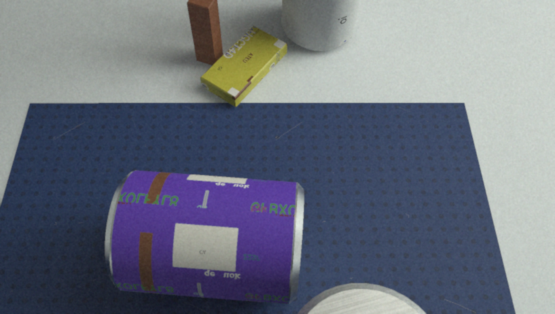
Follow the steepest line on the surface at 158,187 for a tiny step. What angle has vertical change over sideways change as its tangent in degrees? ~21°.
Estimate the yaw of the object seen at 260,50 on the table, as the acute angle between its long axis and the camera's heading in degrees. ~34°.
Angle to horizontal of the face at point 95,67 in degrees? ~0°.
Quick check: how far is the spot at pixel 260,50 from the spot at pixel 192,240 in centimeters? ~20.2 cm.
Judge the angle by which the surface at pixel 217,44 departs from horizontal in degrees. ~90°.
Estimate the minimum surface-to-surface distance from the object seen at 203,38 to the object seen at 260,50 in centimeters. ~0.4 cm.
